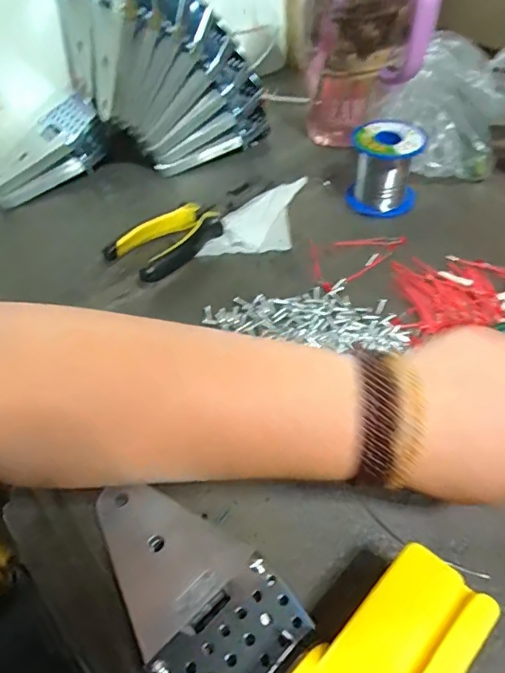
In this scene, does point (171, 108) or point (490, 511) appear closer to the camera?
point (490, 511)

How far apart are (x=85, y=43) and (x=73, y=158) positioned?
0.112 m

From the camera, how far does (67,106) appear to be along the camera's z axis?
1.701 feet

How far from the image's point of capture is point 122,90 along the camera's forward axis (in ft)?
1.491

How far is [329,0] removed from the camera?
1.542 feet

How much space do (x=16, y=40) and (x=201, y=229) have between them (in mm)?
449

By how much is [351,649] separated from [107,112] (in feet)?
1.562

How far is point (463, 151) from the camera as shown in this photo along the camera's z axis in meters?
0.467

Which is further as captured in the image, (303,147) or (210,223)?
(303,147)

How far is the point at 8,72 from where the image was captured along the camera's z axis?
671 mm

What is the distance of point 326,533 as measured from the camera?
26.4 cm

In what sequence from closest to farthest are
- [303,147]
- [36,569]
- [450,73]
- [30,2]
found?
[36,569], [450,73], [303,147], [30,2]

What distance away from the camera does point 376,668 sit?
0.182 meters

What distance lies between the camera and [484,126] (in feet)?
1.570

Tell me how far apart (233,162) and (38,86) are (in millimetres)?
457

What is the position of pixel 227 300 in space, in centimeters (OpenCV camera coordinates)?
(-2.0, -2.9, 38.0)

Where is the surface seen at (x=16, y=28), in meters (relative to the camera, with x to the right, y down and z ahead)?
(-0.308, -0.402, 0.613)

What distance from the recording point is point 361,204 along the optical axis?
463 mm

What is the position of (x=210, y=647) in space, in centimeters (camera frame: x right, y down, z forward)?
(-1.9, 13.9, 21.0)

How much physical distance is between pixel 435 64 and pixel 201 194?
269 mm

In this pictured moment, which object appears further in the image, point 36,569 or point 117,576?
point 36,569

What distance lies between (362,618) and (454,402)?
9.9cm

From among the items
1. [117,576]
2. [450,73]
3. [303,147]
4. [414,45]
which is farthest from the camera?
[303,147]
